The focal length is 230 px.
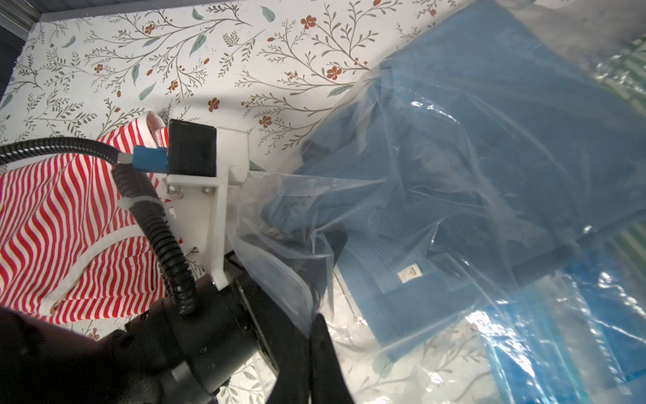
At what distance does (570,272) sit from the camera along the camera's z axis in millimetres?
153

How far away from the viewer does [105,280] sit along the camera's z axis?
0.790 feet

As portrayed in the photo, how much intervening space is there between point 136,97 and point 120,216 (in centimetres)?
15.7

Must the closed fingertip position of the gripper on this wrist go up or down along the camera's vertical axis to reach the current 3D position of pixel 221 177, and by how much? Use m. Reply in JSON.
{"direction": "up", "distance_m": 0.062}

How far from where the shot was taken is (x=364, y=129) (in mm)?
227

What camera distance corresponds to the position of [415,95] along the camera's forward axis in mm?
216

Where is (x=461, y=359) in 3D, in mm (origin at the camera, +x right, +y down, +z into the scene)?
(114, 115, 174)

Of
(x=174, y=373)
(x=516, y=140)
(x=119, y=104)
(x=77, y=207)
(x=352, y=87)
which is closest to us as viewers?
(x=174, y=373)

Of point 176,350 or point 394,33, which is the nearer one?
point 176,350

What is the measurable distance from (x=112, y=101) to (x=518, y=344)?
50.4cm

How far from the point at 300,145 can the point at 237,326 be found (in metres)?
0.171

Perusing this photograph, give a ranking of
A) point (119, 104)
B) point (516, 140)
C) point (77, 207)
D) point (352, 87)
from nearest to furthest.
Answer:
point (516, 140), point (352, 87), point (77, 207), point (119, 104)

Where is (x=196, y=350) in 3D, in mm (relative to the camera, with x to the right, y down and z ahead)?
(-61, 74, 118)

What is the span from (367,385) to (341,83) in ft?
0.879

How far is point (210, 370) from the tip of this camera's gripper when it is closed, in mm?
69

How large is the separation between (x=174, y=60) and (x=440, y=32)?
0.329m

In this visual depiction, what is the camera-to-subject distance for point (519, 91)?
0.187 m

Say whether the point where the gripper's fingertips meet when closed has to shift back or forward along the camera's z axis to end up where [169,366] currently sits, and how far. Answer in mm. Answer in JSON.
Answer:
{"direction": "forward", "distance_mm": 21}

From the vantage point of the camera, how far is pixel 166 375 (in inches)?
4.54

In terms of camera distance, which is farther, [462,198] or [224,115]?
[224,115]

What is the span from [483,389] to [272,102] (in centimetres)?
30.8

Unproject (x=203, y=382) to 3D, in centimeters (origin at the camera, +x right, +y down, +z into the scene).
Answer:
(-5.8, 9.0, 11.9)

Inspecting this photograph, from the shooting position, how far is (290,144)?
246 millimetres

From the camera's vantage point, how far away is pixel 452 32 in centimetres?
22.9

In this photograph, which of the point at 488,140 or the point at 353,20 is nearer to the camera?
the point at 488,140

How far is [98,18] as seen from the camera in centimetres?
36.0

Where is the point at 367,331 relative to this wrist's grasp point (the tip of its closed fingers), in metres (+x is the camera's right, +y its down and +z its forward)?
(0.043, 0.051, 0.092)
